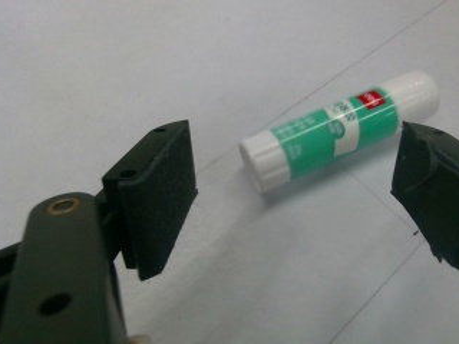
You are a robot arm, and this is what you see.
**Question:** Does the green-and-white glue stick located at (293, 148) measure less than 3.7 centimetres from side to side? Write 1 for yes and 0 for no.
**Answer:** 1

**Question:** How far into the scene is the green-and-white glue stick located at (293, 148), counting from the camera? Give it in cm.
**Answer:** Along the camera's viewing axis, the green-and-white glue stick located at (293, 148) is 13.3 centimetres out.

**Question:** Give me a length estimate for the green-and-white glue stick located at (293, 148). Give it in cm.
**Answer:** At full length, the green-and-white glue stick located at (293, 148) measures close to 9.8 centimetres.

